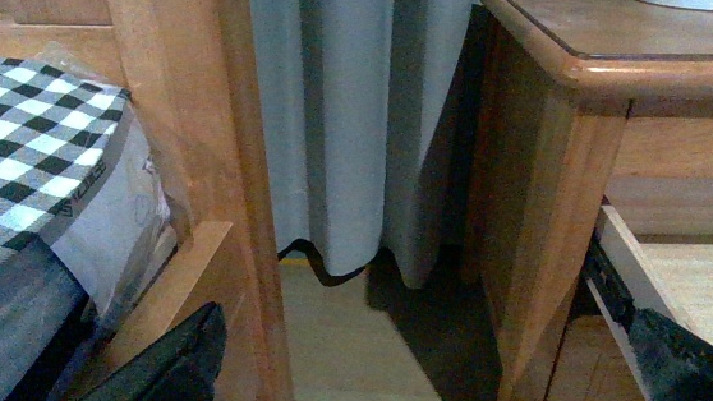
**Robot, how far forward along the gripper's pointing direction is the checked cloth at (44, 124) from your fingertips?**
15.8 centimetres

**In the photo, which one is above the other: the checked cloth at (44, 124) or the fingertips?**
the checked cloth at (44, 124)

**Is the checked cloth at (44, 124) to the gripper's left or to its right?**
left

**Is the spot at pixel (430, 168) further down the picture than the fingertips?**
no

